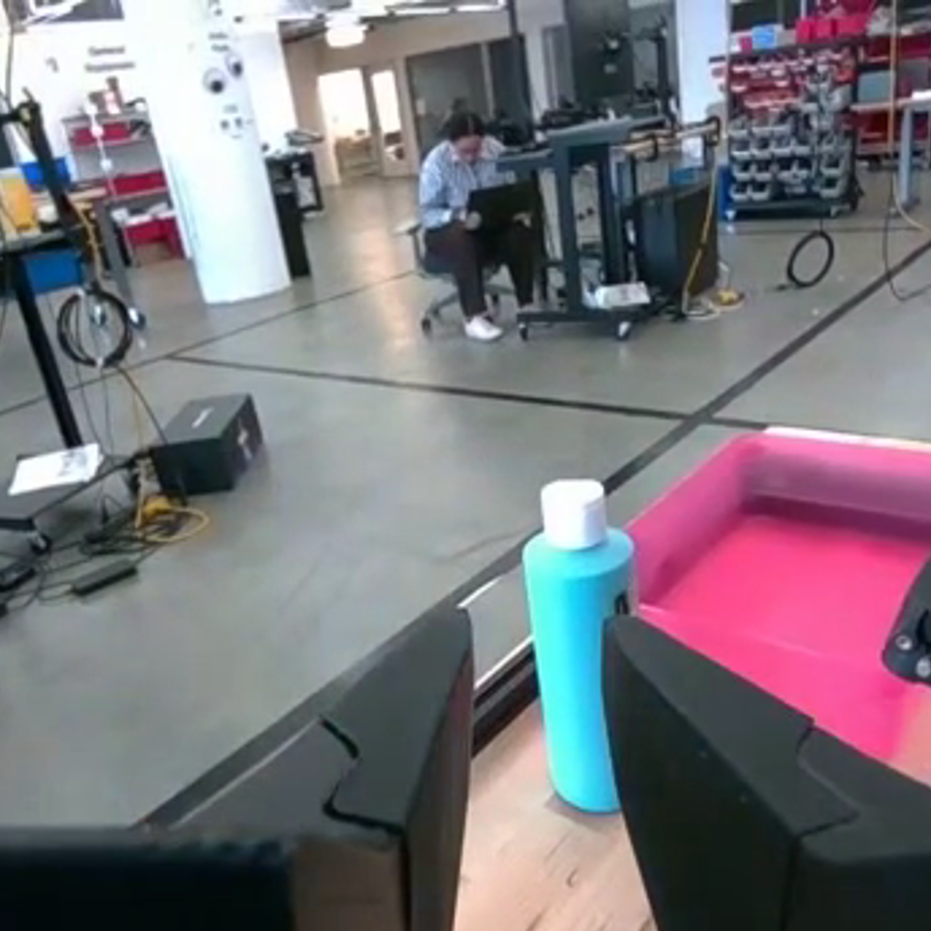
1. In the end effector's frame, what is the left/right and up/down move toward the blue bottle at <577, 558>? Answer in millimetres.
right by 41 mm / down by 100 mm
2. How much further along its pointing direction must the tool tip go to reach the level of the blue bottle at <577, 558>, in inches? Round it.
10 in
